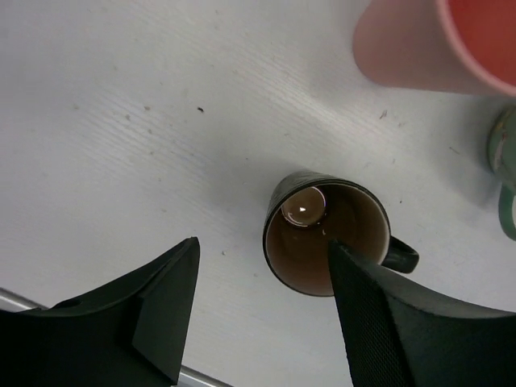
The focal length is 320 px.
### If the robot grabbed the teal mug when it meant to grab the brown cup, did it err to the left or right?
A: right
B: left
A

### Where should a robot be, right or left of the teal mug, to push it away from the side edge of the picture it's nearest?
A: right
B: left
A

